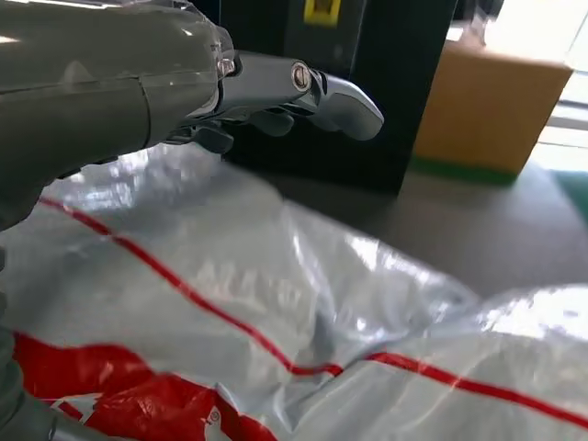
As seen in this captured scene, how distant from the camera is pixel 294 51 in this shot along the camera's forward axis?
273mm

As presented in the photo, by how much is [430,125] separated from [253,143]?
206 millimetres

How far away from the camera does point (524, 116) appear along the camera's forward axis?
1.321 feet

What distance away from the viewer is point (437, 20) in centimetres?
24.5

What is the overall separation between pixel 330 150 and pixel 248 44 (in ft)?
0.316

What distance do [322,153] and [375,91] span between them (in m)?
0.061

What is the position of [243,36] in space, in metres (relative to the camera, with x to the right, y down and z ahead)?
(-0.036, -0.129, 0.276)

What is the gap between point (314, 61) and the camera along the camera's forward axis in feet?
0.895

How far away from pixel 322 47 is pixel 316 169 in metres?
0.091

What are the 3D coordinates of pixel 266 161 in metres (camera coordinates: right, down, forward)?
(-0.022, -0.048, 0.324)

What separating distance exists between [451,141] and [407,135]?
0.164m

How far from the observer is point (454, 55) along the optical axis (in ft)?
1.258

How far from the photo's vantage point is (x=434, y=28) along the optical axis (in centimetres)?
24.8

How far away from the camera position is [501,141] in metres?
0.420

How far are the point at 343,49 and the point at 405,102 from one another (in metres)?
0.056

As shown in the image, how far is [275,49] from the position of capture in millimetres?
275

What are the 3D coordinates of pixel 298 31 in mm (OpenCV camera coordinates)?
(3, -127, 266)

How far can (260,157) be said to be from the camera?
0.325m
